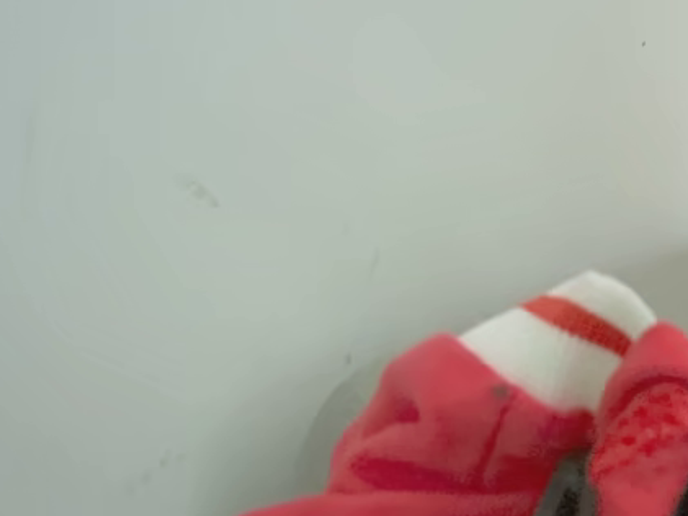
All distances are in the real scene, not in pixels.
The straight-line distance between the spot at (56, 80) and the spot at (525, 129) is 43.4 cm.
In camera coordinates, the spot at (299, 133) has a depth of 69.4 cm.
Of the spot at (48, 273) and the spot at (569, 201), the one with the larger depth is the spot at (569, 201).
